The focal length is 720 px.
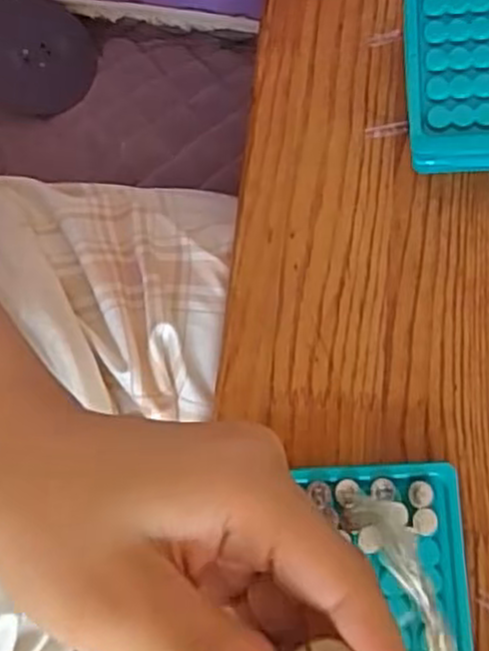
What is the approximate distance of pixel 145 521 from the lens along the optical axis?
0.180m

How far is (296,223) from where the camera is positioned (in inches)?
15.02

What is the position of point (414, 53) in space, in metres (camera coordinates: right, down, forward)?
(0.085, -0.137, 0.340)

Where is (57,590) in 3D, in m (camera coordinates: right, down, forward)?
(-0.041, 0.058, 0.180)

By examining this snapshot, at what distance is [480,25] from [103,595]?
0.299 metres

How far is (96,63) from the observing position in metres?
0.522

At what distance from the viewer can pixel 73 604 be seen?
0.178 metres

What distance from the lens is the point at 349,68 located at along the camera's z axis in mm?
390

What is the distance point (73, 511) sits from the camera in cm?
18.3

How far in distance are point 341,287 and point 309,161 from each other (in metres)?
0.073

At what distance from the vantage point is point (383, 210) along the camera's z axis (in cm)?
37.2

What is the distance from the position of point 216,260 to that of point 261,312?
4.3 cm

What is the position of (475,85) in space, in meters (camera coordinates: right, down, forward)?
(0.113, -0.117, 0.329)

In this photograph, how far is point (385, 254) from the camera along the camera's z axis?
368 millimetres

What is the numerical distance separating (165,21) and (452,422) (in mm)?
348

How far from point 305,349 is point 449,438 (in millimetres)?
82

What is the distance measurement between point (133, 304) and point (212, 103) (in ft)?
0.602

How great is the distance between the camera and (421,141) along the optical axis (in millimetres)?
335
